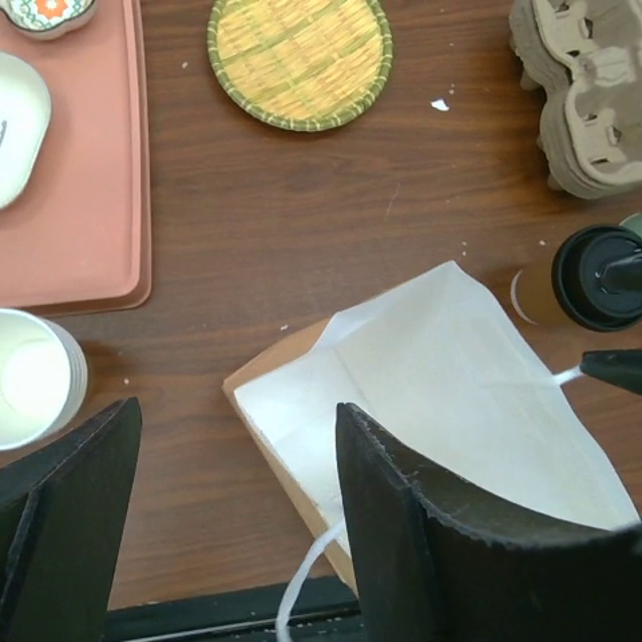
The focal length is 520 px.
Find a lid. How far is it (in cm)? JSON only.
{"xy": [599, 308], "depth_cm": 40.7}
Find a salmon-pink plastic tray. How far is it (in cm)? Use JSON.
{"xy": [64, 250], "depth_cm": 45.7}
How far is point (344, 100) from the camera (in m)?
0.50
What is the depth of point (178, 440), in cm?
46.7
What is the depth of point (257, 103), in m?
0.49
